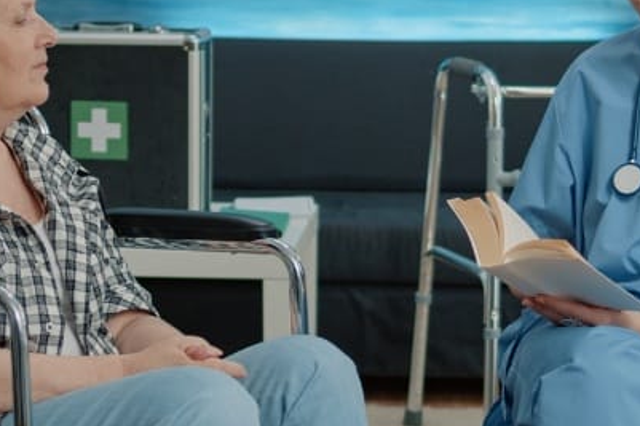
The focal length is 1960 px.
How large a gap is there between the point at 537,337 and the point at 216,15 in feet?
9.16

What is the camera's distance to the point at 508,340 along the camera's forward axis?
2407mm

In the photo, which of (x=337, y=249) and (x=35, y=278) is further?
(x=337, y=249)

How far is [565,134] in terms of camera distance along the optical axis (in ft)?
7.83

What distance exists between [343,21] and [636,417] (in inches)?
117

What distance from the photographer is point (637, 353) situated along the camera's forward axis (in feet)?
6.91

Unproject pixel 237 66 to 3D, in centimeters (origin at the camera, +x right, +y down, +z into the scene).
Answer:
(-20, -35, 473)

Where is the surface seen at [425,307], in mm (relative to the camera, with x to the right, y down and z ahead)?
(211, 189, 3934)

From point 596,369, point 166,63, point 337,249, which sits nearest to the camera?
point 596,369

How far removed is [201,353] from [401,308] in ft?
6.79

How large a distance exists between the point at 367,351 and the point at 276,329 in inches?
42.9

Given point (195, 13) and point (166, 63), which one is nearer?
point (166, 63)

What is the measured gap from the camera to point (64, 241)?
2.29m

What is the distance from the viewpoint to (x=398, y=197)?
4.59 m

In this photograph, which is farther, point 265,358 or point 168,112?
point 168,112

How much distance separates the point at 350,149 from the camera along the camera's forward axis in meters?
4.65

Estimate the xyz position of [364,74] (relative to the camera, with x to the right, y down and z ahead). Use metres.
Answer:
(0.11, -0.33, 4.70)

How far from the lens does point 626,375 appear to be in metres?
2.06

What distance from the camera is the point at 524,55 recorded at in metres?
4.72

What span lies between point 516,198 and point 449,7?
2543 mm

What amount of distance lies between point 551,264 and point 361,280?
215 cm

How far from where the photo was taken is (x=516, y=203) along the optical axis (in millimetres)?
2412

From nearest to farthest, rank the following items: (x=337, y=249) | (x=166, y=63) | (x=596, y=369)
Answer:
(x=596, y=369) → (x=166, y=63) → (x=337, y=249)
